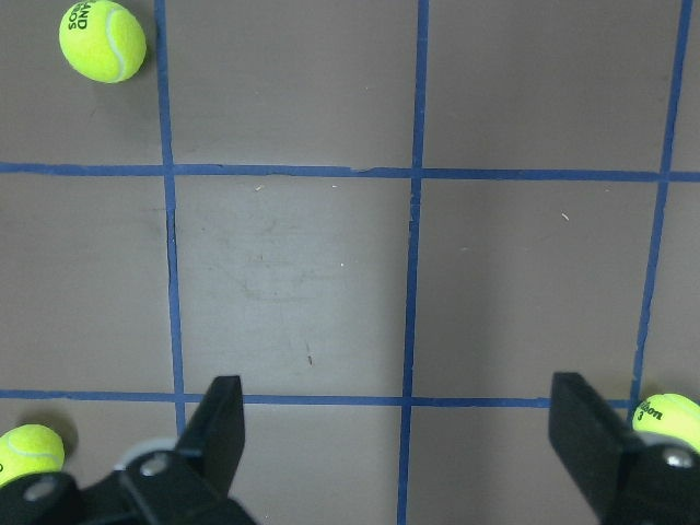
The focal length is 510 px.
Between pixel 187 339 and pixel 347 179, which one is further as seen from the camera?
pixel 187 339

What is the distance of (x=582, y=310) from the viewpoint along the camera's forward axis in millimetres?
521

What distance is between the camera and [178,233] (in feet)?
1.657

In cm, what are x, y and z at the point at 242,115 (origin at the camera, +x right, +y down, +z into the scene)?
(-11.0, -13.7, 48.3)

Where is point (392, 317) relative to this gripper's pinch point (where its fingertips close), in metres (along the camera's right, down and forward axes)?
(0.022, 0.020, 0.363)

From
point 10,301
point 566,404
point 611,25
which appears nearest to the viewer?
point 566,404

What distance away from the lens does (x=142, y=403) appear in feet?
1.775

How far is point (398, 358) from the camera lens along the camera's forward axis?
53.2 centimetres

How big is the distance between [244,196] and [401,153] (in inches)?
6.22

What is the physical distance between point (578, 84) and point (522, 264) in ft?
0.579

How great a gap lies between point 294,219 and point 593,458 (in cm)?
41.2

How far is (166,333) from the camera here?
52.5 centimetres

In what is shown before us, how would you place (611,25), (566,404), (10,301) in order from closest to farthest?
1. (566,404)
2. (611,25)
3. (10,301)

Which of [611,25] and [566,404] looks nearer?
[566,404]

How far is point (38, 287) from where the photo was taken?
51.5 centimetres

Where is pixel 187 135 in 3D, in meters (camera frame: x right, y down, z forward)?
(-0.163, -0.119, 0.486)

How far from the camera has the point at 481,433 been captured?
0.549 meters

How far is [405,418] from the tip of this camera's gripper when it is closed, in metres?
0.409

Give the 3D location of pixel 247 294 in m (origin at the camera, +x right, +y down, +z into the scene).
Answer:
(-0.113, 0.035, 0.518)

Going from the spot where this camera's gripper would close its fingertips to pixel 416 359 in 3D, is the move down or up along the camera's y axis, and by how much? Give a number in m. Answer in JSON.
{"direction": "down", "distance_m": 0.064}

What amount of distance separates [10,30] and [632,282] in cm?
64.4

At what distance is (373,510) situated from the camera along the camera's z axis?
567mm

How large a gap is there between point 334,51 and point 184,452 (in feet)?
1.419

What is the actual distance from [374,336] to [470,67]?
277 millimetres

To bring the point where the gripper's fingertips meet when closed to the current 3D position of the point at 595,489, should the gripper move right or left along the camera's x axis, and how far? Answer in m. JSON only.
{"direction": "right", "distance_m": 0.042}

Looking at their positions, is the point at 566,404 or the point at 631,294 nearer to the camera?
the point at 566,404

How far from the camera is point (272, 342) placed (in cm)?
52.8
